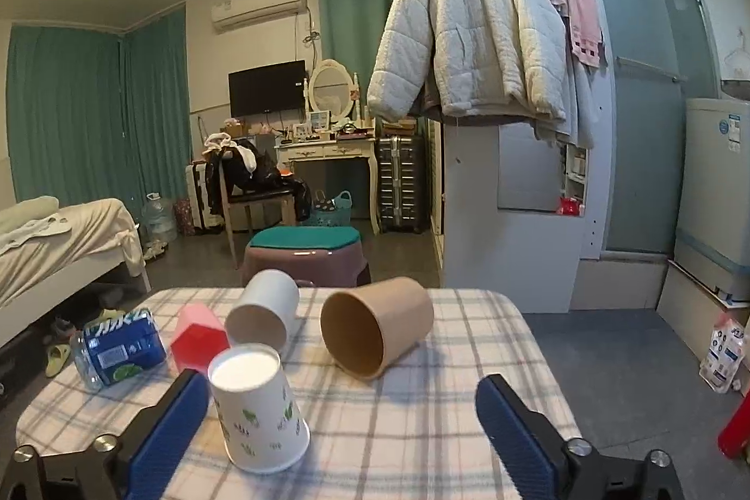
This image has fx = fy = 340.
**If a scanner bar swept this photo starting at its right side, which would it pass over sooner, the blue bottle at pixel (115, 349) or the paper cup at pixel (266, 434)? Format: JSON**
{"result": "the paper cup"}

**If a robot misplaced the blue bottle at pixel (115, 349) onto the brown cup at pixel (399, 314)'s location, which direction in the image fixes it, left or right? Format: JSON**
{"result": "left"}

**Which direction, left or right from the camera's perspective, does the brown cup at pixel (399, 314) travel if someone pushes it directly away from the paper cup at pixel (266, 434)? Format: JSON**
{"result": "right"}

